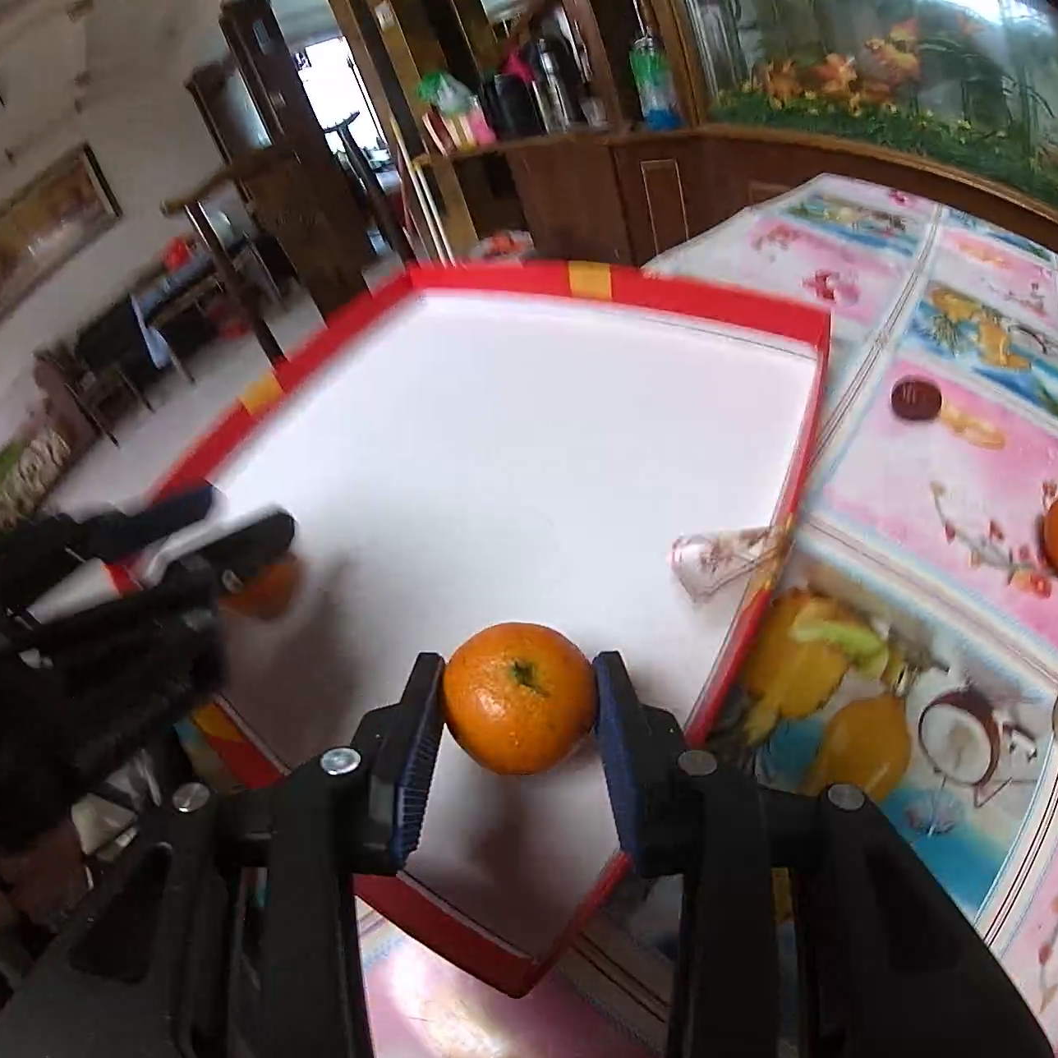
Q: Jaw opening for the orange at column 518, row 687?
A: Around 3.3 cm
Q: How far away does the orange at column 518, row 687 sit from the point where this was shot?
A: Around 10.1 cm
